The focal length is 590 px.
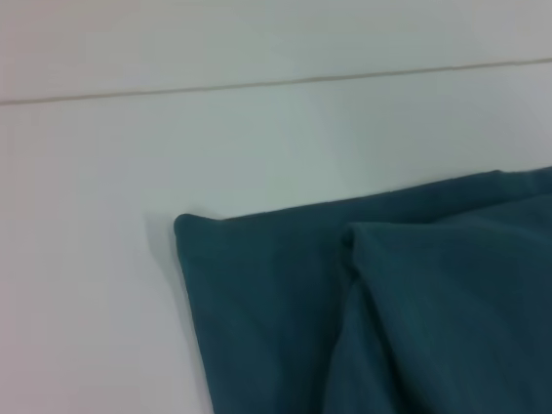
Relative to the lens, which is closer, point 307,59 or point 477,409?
point 477,409

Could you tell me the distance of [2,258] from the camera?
247 millimetres

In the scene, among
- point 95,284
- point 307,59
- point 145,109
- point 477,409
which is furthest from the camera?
point 307,59

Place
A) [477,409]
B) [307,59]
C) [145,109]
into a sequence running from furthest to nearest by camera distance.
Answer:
[307,59] > [145,109] > [477,409]

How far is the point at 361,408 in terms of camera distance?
0.215 metres

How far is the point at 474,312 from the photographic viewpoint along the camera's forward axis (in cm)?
23.7

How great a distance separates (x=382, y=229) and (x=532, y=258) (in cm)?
6.5

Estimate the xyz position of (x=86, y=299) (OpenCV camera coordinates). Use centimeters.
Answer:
(-7.8, 3.8, 24.3)

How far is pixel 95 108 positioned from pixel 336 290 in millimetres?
151

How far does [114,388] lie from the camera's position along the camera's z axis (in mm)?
226

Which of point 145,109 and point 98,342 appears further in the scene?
point 145,109

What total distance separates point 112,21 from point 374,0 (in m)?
0.162

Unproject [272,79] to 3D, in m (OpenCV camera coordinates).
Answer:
(-0.002, -0.070, 0.328)

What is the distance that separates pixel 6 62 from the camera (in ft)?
0.999

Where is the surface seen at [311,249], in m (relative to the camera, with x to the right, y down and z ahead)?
(0.016, 0.019, 0.265)

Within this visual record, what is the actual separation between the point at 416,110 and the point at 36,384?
0.232 m

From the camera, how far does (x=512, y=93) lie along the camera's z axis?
350 mm

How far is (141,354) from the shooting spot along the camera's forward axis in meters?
0.235

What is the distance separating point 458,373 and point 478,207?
3.76 inches

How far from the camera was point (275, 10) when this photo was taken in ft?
1.177

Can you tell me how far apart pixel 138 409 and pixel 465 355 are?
0.409ft

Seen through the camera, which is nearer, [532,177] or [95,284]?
[95,284]

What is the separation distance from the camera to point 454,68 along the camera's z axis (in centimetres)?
35.5
